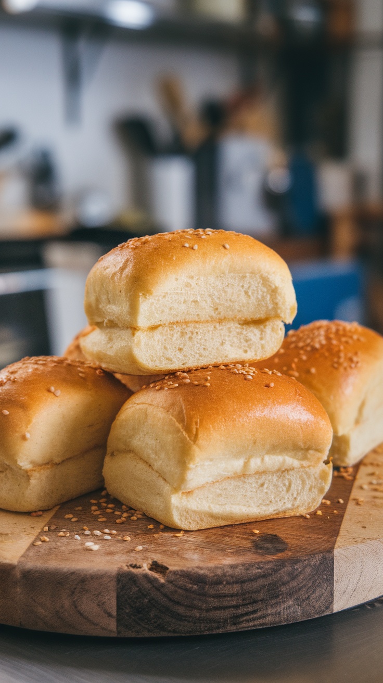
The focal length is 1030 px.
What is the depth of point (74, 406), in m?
0.451
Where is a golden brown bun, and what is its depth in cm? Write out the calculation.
Location: (220, 447)
Edge pixels: (106, 457), (329, 441)
Span in pixels = sqrt((329 - 106)^2 + (457 - 441)^2) = 224 px
Real span: about 9.4 cm
Distance from the camera = focal length * real span / span in pixels = 1030 * 9.4 / 224 = 43.2 cm
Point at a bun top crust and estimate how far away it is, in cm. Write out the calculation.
Location: (189, 281)
Edge pixels: (87, 286), (289, 275)
Span in pixels = sqrt((289 - 87)^2 + (286 - 275)^2) = 202 px
Real span: about 9.0 cm
Distance from the camera = focal length * real span / span in pixels = 1030 * 9.0 / 202 = 45.9 cm
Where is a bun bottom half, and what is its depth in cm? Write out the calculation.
Location: (216, 494)
Edge pixels: (107, 488), (322, 496)
Span in pixels = sqrt((322 - 107)^2 + (496 - 488)^2) = 215 px
Real span: about 9.1 cm
Distance from the camera = focal length * real span / span in pixels = 1030 * 9.1 / 215 = 43.6 cm
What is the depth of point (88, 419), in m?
0.458
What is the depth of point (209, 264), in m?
0.451
